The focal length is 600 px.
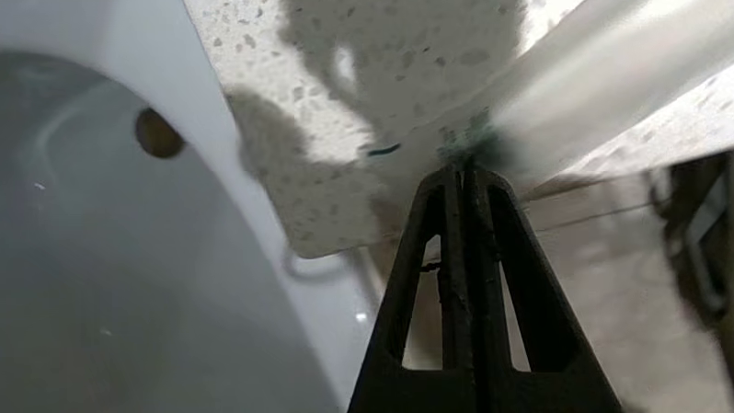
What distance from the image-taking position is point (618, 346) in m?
0.969

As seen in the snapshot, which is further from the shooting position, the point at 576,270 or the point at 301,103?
the point at 576,270

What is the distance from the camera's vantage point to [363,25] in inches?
6.56

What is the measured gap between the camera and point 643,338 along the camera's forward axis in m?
0.953

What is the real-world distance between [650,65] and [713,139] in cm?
2.8

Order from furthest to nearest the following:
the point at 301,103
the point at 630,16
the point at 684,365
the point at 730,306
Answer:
the point at 684,365, the point at 730,306, the point at 301,103, the point at 630,16

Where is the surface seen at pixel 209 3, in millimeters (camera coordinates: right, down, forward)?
(-44, -57, 173)

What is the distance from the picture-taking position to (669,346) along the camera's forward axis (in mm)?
943

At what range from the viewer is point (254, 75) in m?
0.179

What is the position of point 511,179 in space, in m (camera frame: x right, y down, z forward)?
(0.039, -0.007, 0.159)

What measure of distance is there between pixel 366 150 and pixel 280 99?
0.029 m

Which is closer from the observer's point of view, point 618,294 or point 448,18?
point 448,18

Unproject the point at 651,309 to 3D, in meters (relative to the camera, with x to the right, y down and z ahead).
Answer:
(0.462, 0.167, 0.936)

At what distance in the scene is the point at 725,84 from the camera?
0.475ft

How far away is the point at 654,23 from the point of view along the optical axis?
13.9cm

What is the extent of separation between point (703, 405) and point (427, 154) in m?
1.013

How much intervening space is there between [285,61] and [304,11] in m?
0.015

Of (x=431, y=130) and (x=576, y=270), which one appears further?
(x=576, y=270)

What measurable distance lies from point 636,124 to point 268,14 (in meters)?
0.104

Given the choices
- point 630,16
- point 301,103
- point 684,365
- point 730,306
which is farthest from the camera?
point 684,365

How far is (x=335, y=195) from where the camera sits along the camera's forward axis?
18.8cm

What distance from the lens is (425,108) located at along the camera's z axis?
17.1cm
